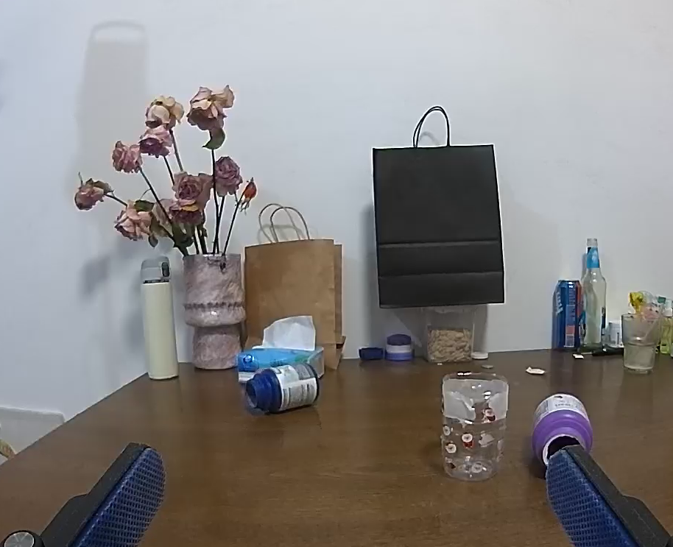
**Question:** Point column 395, row 254 is how far from the camera, in centimeters? Round it. Tell me briefly.
**Answer:** Depth: 88 cm.

**Question:** Could you work out the distance between point column 570, row 361 and point column 291, row 110, in centimeters? Round it. Answer in a sentence.
**Answer:** That's roughly 82 cm.

**Question:** If you stretched a string from point column 484, row 394 straight to point column 237, row 227, how long would it be, in centimeters? Round it. Answer in a sentence.
**Answer:** It's about 74 cm.

**Question:** When you look at this photo, can you tell me which of the two, point column 484, row 394 or point column 291, row 110, is positioned farther away from the camera that took it? Answer in a sentence.
**Answer:** Point column 291, row 110 is deeper.

